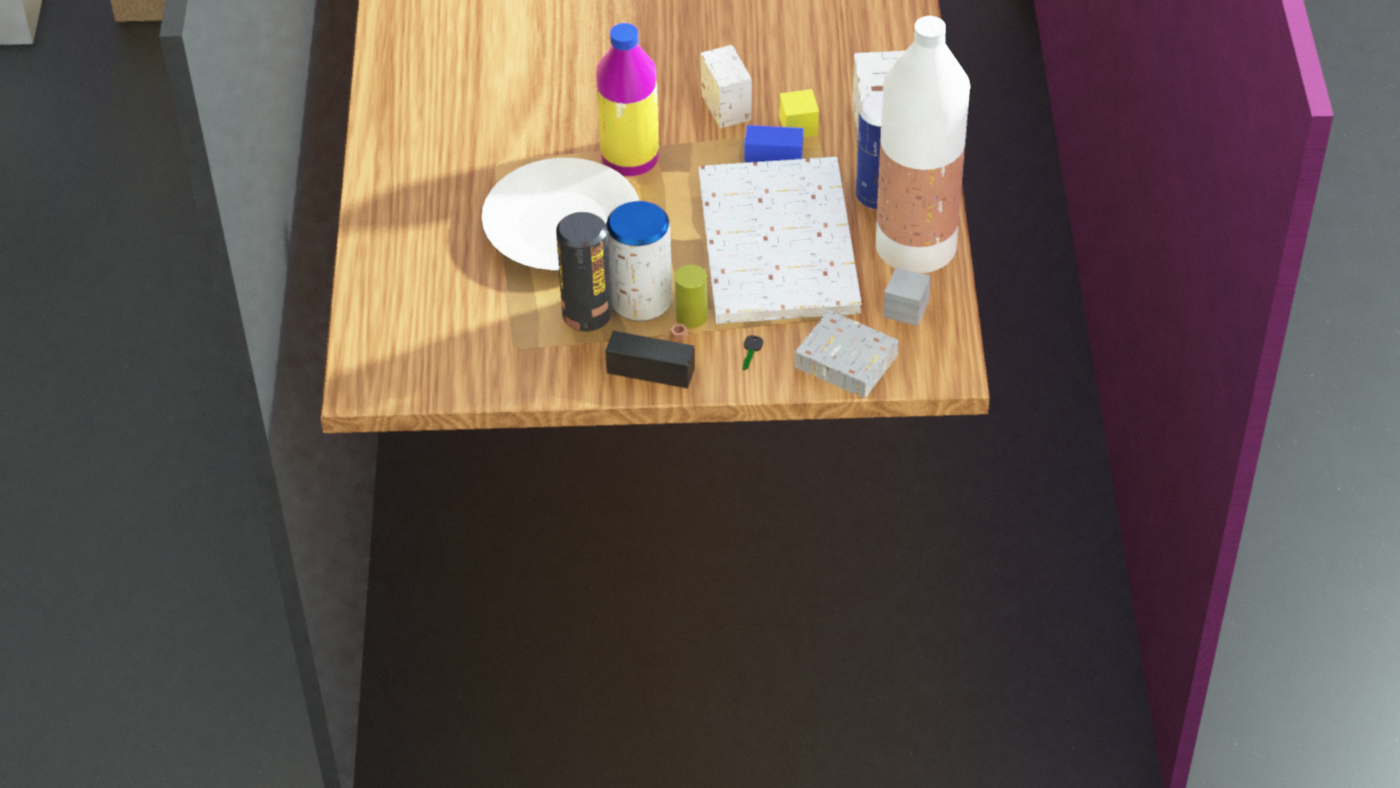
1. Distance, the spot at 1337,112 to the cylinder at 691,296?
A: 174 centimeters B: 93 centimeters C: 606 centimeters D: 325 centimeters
A
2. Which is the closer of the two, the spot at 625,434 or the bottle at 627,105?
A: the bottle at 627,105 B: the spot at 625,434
A
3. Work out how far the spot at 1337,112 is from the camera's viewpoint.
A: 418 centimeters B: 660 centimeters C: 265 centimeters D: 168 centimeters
A
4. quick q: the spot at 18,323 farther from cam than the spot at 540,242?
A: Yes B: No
A
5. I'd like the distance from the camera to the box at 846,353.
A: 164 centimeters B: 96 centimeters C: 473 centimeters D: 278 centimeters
D
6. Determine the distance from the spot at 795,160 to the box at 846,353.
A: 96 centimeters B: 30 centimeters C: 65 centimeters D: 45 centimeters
B
